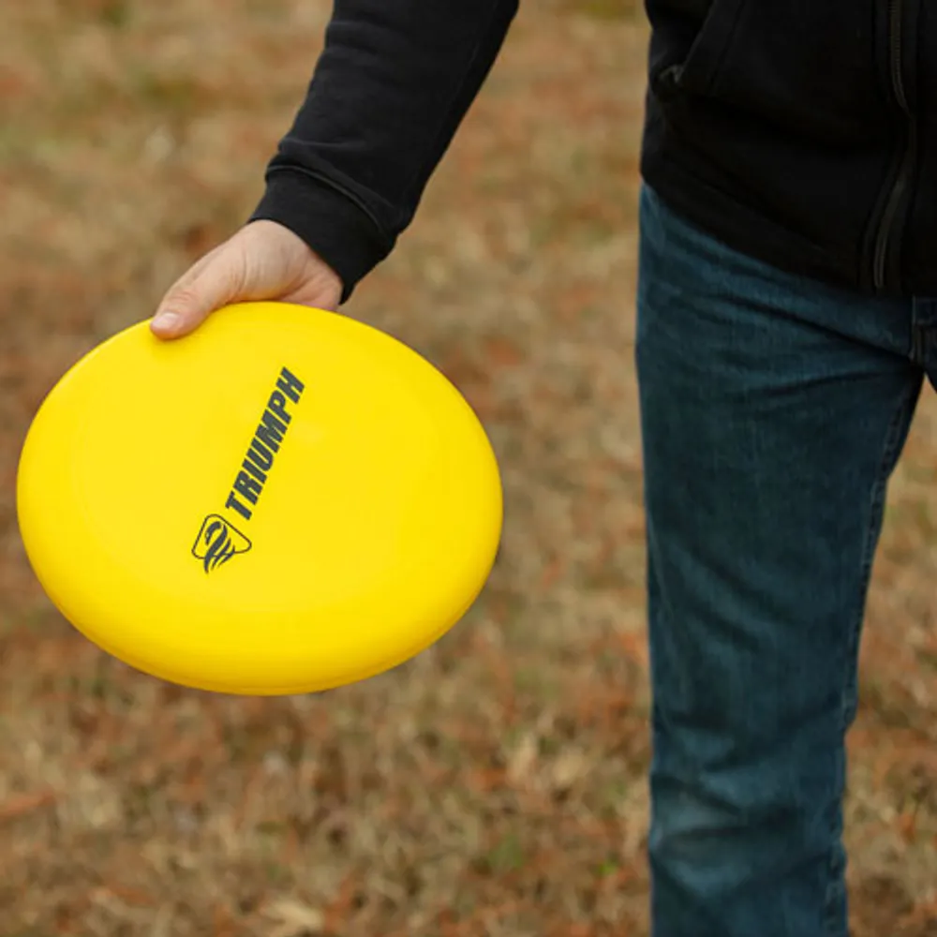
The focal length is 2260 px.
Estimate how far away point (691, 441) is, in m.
1.359
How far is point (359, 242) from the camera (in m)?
1.298
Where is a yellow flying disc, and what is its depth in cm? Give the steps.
Pixel: (260, 501)
Edges: (17, 490), (500, 513)
Apparent size = √((500 - 17)² + (513 - 490)²) = 484 px
Physical size ≈ 27.0 cm
Distance = focal length × physical size / apparent size = 2260 × 27.0 / 484 = 126.1 cm
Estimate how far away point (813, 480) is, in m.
1.332
